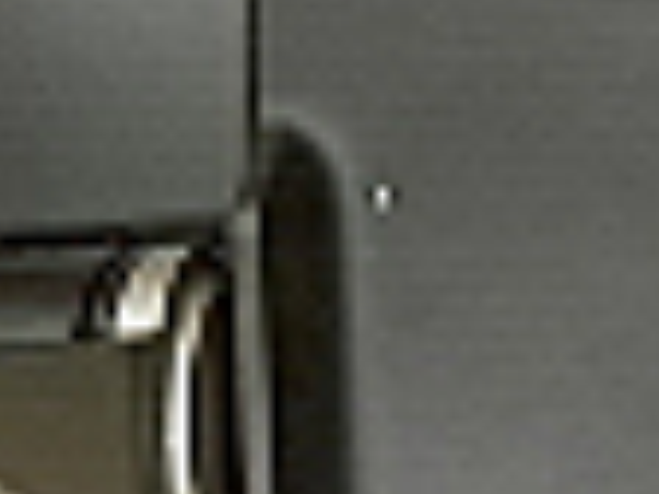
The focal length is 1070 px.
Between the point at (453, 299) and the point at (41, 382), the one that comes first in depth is the point at (41, 382).
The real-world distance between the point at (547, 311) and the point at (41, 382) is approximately 19.5 centimeters.
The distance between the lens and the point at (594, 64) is 41.3 centimeters.
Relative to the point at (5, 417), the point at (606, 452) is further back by 11.7 centimeters.
